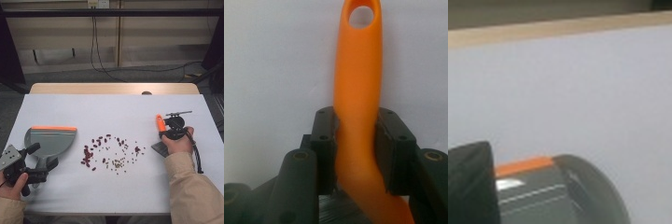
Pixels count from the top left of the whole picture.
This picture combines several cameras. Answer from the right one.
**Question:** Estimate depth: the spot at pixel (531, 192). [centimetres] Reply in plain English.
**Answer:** The distance between the lens and the spot at pixel (531, 192) is 25.8 centimetres.

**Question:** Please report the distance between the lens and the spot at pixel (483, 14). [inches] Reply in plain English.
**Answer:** The estimated depth of the spot at pixel (483, 14) from the camera is 63.6 inches.

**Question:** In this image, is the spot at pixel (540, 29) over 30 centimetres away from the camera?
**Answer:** yes

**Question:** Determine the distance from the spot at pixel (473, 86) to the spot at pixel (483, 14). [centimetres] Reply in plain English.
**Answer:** The direct distance between the spot at pixel (473, 86) and the spot at pixel (483, 14) works out to 128.0 centimetres.

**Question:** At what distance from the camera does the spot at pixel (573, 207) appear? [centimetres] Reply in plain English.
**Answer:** The distance from the camera to the spot at pixel (573, 207) is 24.8 centimetres.

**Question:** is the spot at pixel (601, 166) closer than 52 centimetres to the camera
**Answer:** yes

